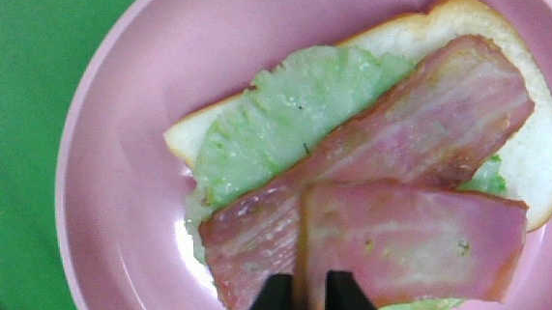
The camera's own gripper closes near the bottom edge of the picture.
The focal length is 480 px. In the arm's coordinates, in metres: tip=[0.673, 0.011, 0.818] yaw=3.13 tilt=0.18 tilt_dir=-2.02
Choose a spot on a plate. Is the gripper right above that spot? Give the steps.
Plate: at (194, 39)
Going straight down, the gripper lands at: (293, 240)
Gap right in the picture ~ -0.037 m
Gap up in the picture ~ 0.071 m
Picture right, in the arm's axes = (cos(yaw), sin(yaw)) = (cos(3.13), sin(3.13)) = (-1.000, 0.012)
Picture up, in the arm's axes = (-sin(yaw), cos(yaw)) = (-0.012, -1.000)
Move = gap right * picture right + gap up * picture up = -0.037 * (-1.000, 0.012) + 0.071 * (-0.012, -1.000) = (0.036, -0.071) m
Target = tip + move = (0.673, 0.011) + (0.036, -0.071) = (0.709, -0.060) m
Length of the move = sqrt(0.036**2 + (-0.071)**2) = 0.080 m
Lined up (within 0.02 m)? 0.080 >= 0.02, so no
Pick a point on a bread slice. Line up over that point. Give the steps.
Bread slice: at (534, 166)
Going straight down, the gripper lands at: (293, 240)
Gap right in the picture ~ 0.091 m
Gap up in the picture ~ 0.025 m
Picture right, in the arm's axes = (cos(yaw), sin(yaw)) = (cos(3.13), sin(3.13)) = (-1.000, 0.012)
Picture up, in the arm's axes = (-sin(yaw), cos(yaw)) = (-0.012, -1.000)
Move = gap right * picture right + gap up * picture up = 0.091 * (-1.000, 0.012) + 0.025 * (-0.012, -1.000) = (-0.091, -0.024) m
Target = tip + move = (0.673, 0.011) + (-0.091, -0.024) = (0.582, -0.013) m
Length of the move = sqrt((-0.091)**2 + (-0.024)**2) = 0.094 m
Lined up before moving (within 0.02 m)? 0.094 >= 0.02, so no
